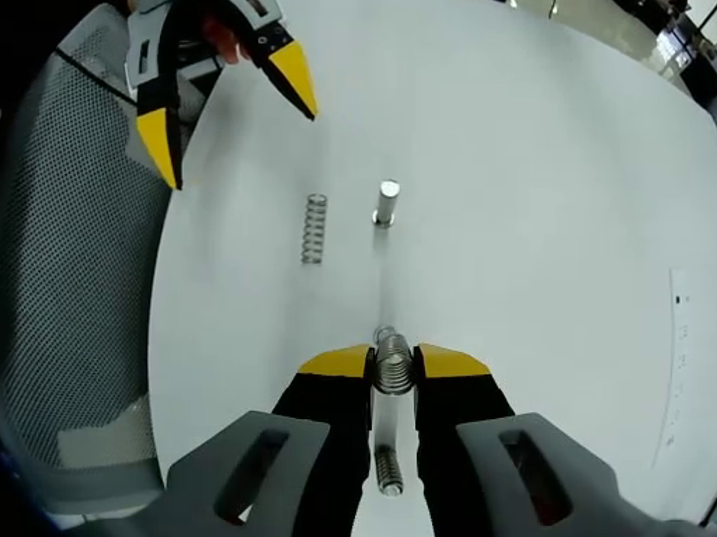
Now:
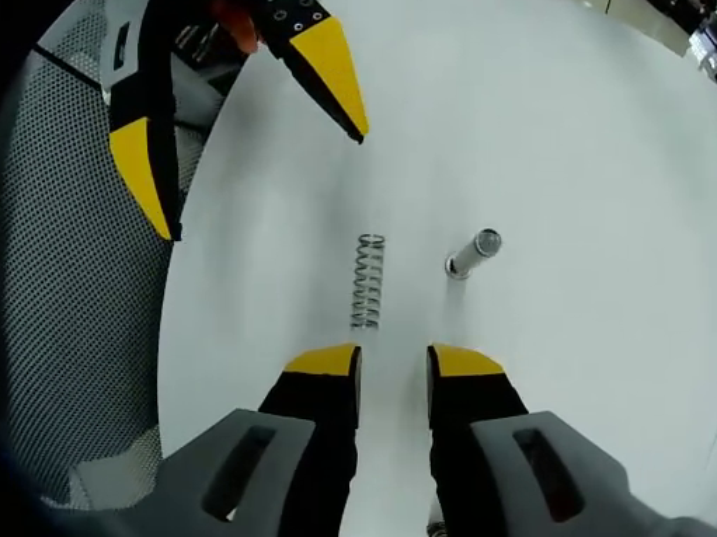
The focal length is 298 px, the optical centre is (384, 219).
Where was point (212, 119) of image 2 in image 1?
[197, 116]
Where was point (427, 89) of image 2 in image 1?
[367, 88]
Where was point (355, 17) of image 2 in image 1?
[318, 24]
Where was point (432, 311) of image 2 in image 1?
[364, 253]
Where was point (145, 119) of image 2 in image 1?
[164, 109]
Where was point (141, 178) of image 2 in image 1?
[160, 150]
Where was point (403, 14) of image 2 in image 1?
[355, 26]
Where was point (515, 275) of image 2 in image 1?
[431, 227]
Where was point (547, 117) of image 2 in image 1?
[468, 107]
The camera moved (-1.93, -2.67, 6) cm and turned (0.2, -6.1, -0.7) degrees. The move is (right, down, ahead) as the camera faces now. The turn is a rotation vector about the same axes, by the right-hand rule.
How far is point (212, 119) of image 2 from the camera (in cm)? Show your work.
In image 1: (197, 116)
Lens distortion: too large to triangulate
Depth ~ 21.6 cm
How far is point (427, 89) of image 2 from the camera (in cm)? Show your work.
In image 1: (367, 88)
Lens distortion: too large to triangulate
Depth ~ 21.8 cm
